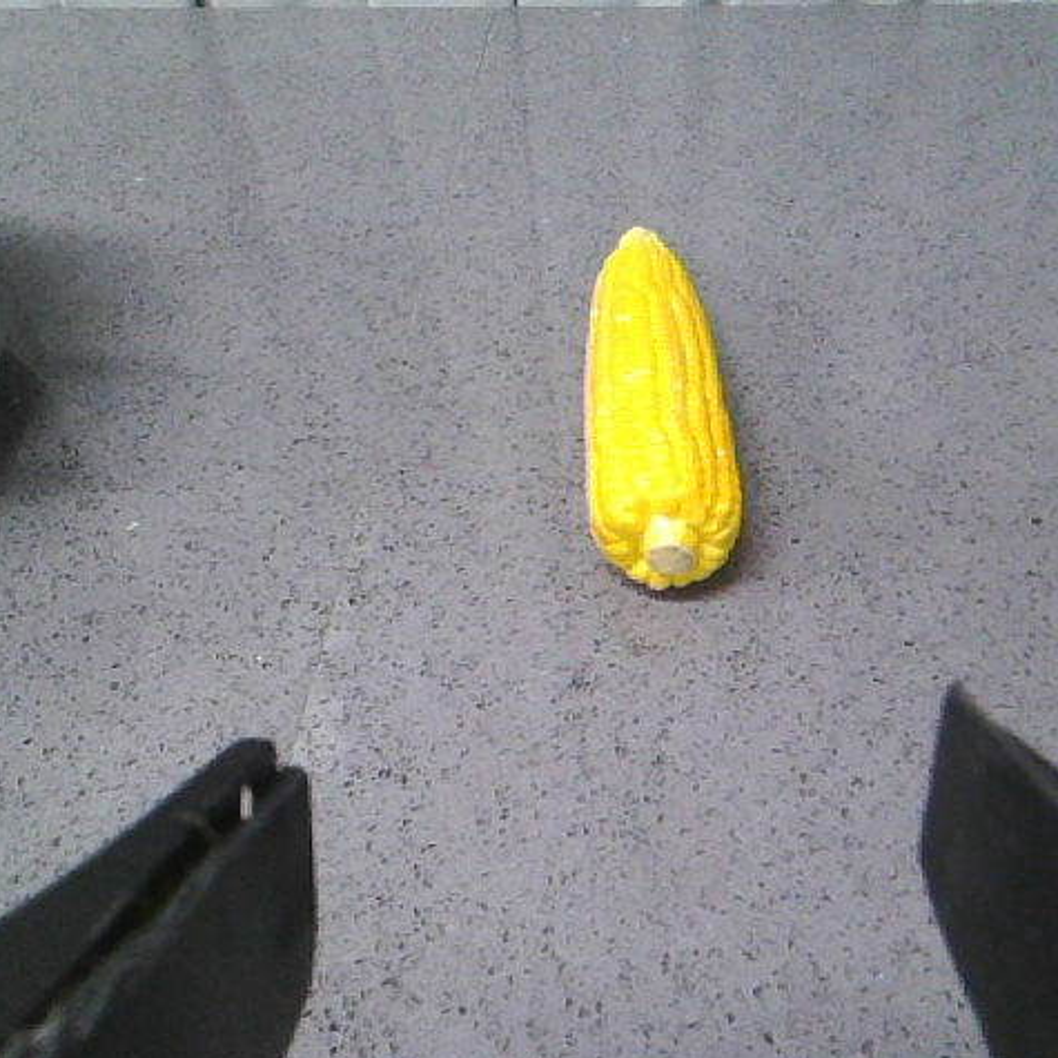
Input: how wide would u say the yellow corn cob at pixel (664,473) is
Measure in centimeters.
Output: ~4.7 cm
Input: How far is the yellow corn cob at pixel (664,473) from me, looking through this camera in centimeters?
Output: ~33.8 cm
